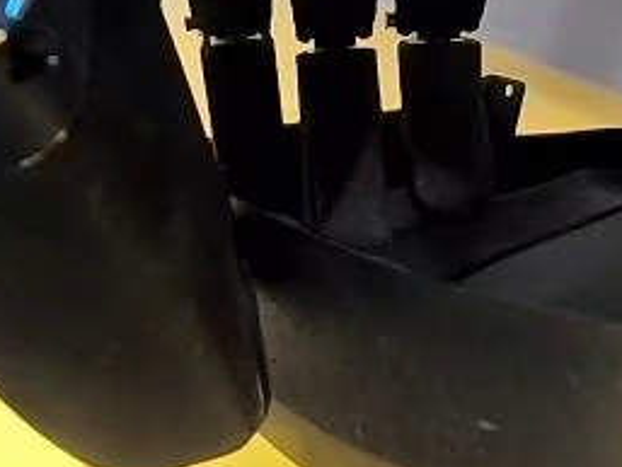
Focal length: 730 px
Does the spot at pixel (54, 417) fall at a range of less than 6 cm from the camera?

No.

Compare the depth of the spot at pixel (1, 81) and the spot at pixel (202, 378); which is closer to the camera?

The spot at pixel (1, 81).

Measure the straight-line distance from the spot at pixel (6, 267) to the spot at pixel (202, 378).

~2.8 cm.

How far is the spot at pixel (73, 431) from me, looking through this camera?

~8.6 cm.

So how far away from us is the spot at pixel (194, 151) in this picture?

~7.8 cm.

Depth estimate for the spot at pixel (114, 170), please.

~7.0 cm.

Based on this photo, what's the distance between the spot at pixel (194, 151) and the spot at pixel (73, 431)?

~3.6 cm.

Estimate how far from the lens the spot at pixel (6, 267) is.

~7.0 cm.

